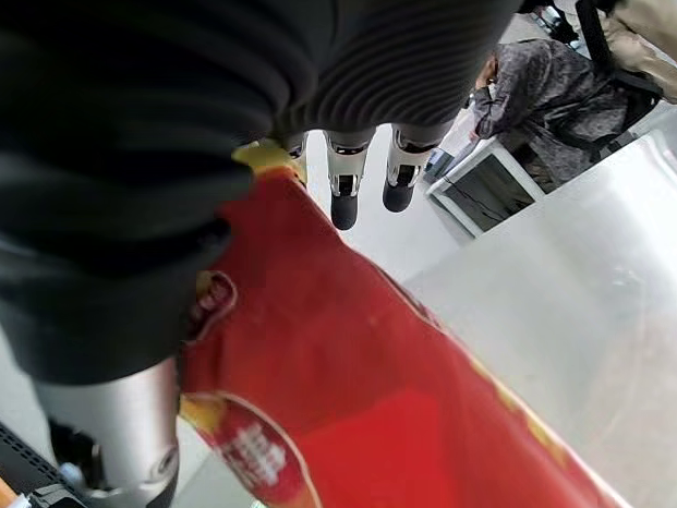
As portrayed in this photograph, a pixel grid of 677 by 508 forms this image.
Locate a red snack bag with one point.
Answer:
(347, 396)

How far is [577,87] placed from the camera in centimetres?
150.9

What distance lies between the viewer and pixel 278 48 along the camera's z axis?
58 millimetres

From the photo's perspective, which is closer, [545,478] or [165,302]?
[165,302]

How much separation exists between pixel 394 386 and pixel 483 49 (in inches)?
3.58

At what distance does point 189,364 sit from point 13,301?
4.4cm

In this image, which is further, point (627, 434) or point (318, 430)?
point (627, 434)

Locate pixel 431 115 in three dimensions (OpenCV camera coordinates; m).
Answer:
(0.025, -0.038, 0.099)

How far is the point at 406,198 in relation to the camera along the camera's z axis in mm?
163

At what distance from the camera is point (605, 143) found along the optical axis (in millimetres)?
1478

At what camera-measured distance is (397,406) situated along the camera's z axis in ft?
0.335

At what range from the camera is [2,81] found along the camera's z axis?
44mm

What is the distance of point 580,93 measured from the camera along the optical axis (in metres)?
1.509

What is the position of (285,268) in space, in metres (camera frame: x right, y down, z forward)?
(-0.016, 0.004, 0.100)

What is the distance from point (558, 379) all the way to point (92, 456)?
256 mm

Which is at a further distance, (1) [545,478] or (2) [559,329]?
(2) [559,329]

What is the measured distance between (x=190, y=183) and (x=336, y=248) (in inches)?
2.12

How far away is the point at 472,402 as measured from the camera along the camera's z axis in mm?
105
